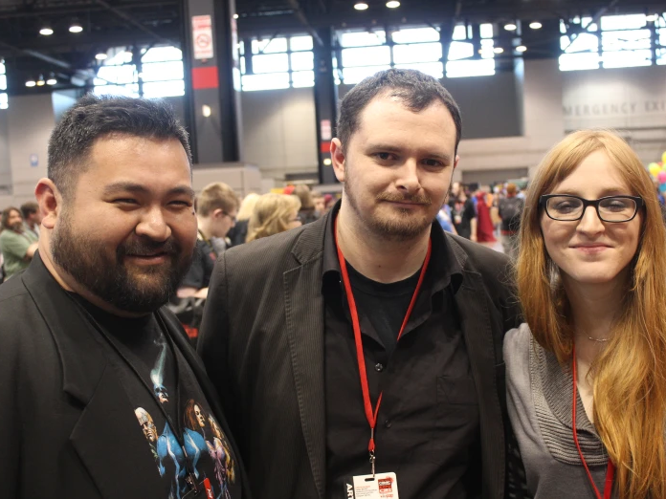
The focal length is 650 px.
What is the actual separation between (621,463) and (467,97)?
959 inches

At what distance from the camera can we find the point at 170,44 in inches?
846

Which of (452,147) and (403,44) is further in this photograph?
(403,44)

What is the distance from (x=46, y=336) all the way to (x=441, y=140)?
3.81ft

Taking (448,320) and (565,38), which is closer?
(448,320)

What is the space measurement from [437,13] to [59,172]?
1941 cm

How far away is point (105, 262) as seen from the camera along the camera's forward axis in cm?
133

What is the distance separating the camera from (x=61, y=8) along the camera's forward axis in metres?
17.5

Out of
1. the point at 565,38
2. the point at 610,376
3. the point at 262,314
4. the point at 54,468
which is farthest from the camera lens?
the point at 565,38

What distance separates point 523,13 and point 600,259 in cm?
1930

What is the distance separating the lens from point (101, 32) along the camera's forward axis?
20817 mm

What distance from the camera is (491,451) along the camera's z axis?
72.2 inches

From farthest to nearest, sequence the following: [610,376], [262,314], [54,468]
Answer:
[262,314], [610,376], [54,468]

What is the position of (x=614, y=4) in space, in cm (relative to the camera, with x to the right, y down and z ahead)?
(784, -683, 1799)

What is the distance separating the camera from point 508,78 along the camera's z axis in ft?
80.0

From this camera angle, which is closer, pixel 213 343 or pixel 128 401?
pixel 128 401

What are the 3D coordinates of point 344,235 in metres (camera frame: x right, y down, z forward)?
(0.03, -0.04, 2.02)

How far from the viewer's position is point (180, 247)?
1.45 meters

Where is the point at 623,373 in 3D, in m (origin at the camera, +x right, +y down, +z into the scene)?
(0.74, 0.31, 1.64)

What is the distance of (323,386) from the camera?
183 cm

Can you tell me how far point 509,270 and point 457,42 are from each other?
23.1m

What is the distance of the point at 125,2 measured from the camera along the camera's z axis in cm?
1690

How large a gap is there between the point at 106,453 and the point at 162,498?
0.14 meters
